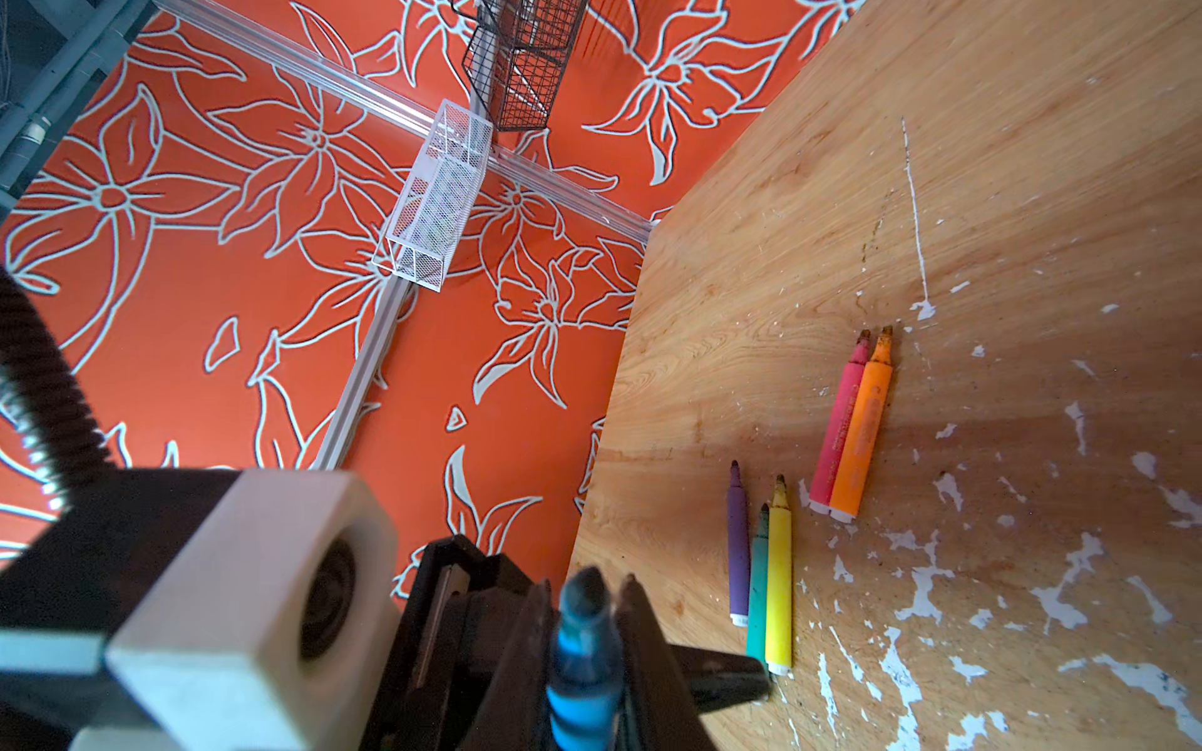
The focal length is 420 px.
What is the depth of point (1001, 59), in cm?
27.5
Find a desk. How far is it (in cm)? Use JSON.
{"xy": [975, 194], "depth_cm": 26.2}
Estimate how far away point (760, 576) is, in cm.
30.7
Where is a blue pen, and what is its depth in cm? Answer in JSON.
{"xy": [581, 676], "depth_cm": 6.6}
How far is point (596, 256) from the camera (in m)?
0.90
